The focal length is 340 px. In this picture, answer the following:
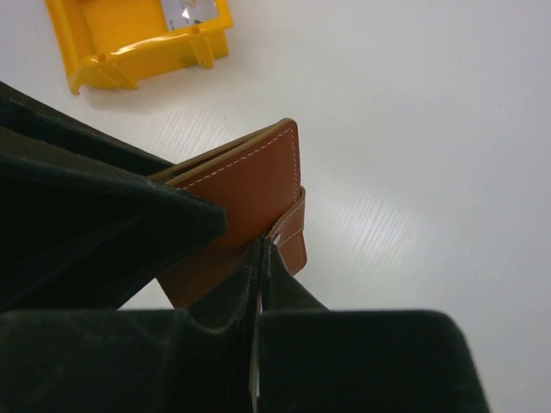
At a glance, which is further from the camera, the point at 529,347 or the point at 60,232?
the point at 529,347

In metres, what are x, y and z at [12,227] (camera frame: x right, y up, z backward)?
(-0.061, -0.004, -0.076)

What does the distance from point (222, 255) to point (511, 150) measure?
40.4 centimetres

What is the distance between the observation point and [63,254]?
8.6 cm

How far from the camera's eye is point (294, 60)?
388 mm

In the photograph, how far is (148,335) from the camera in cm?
3.3

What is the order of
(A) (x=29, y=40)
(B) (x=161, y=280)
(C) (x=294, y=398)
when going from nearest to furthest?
(C) (x=294, y=398) < (B) (x=161, y=280) < (A) (x=29, y=40)

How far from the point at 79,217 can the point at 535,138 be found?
1.586ft

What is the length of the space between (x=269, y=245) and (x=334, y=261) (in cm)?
25.7

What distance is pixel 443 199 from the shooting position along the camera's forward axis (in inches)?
15.43

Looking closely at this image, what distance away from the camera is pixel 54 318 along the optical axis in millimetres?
35

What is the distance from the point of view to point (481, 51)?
399mm

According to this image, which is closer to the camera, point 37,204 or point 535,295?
point 37,204

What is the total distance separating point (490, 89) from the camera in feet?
1.306

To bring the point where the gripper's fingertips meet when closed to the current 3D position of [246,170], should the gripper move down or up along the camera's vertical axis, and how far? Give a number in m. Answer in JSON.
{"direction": "up", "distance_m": 0.034}

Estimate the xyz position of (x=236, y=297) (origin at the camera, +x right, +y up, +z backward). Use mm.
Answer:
(-11, -23, -89)

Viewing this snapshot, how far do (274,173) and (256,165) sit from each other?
0.036 ft

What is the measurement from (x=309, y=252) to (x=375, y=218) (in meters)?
0.086

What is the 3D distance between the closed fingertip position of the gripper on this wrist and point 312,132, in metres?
0.265

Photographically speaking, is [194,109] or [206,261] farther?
[194,109]

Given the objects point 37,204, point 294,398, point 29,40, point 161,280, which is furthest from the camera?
point 29,40

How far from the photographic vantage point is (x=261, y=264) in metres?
0.120

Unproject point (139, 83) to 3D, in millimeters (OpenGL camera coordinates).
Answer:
(-157, 141, -379)

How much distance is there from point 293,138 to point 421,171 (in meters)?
0.304

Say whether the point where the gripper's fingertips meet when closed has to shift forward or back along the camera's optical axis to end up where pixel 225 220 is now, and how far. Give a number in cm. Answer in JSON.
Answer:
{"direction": "back", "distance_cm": 2.4}

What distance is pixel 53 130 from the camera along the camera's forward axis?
0.091 meters

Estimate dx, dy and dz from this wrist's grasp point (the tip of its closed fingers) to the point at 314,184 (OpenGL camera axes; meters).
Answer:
(0.048, 0.047, -0.237)
